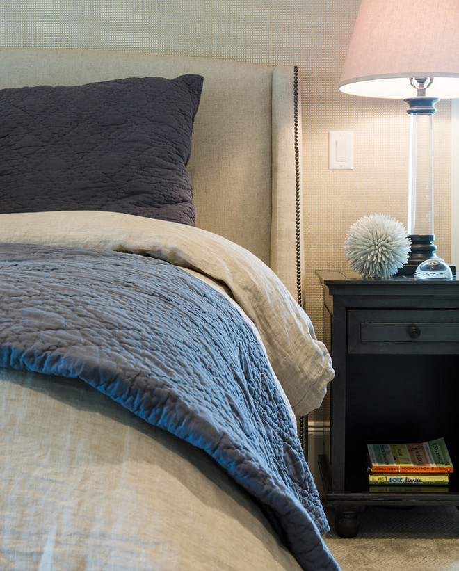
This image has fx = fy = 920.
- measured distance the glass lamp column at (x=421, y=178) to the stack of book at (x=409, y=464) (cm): 75
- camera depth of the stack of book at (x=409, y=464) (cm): 236
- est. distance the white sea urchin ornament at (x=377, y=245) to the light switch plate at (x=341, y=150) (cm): 46
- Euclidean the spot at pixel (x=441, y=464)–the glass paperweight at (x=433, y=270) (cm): 50
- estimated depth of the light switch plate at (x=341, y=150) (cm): 266
